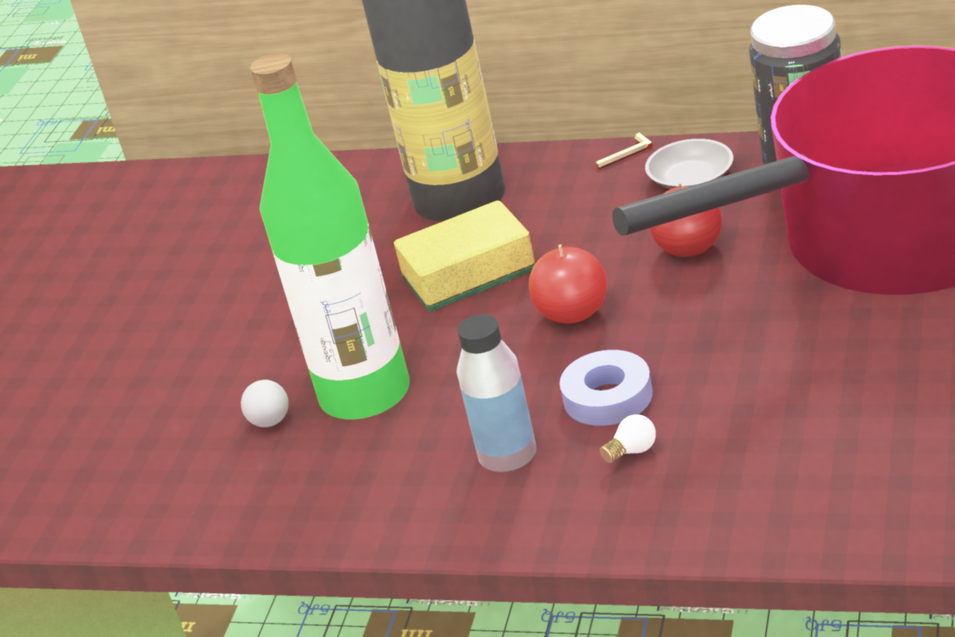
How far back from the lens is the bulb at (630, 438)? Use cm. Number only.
136

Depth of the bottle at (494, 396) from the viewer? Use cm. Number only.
135

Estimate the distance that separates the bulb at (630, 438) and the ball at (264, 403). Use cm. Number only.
30

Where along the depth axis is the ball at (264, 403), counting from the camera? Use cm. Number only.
147

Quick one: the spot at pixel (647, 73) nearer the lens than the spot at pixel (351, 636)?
yes

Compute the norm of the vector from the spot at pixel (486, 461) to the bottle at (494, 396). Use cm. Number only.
7

